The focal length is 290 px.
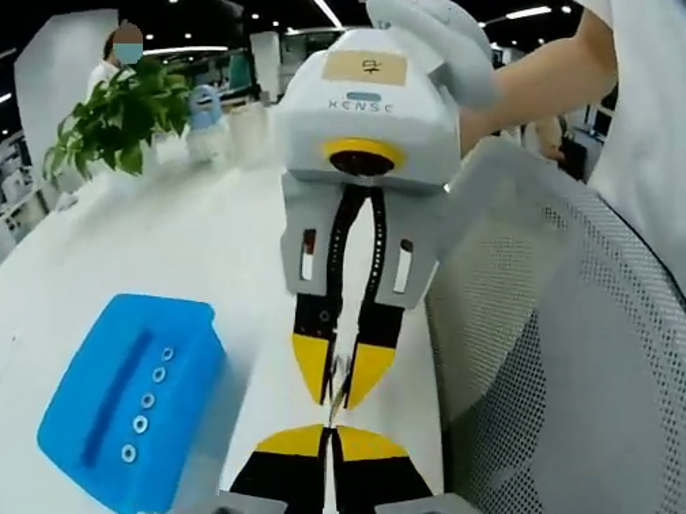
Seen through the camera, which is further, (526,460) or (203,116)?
(203,116)

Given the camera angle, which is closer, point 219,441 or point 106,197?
point 219,441

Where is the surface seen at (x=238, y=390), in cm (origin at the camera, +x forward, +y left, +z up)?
(19.8, 8.2, -10.4)

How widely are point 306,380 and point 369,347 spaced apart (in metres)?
0.043

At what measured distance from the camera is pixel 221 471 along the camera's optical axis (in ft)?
0.473

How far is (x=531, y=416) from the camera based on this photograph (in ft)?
0.447

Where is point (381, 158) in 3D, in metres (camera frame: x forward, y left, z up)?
(0.088, -0.012, 0.032)

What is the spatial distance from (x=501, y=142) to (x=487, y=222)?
3.56 inches

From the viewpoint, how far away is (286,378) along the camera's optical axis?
0.209 meters

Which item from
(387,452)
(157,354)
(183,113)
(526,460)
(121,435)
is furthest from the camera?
(183,113)

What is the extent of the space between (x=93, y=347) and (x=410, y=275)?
0.258m

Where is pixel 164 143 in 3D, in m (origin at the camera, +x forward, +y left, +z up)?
(1.035, 0.787, 0.532)

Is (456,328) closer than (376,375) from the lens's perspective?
No

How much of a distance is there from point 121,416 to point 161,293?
0.159m

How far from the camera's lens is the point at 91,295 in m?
0.286

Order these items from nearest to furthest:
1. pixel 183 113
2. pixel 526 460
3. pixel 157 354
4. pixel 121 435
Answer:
pixel 526 460, pixel 121 435, pixel 157 354, pixel 183 113

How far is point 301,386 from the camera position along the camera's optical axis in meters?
0.203

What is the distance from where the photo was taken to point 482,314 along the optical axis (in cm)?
22.9

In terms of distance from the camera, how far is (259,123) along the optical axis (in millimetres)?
547

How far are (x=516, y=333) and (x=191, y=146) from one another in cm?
78.2

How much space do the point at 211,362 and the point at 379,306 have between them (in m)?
0.145

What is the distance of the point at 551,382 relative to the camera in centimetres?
13.7

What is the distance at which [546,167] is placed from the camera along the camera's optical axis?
0.664 ft
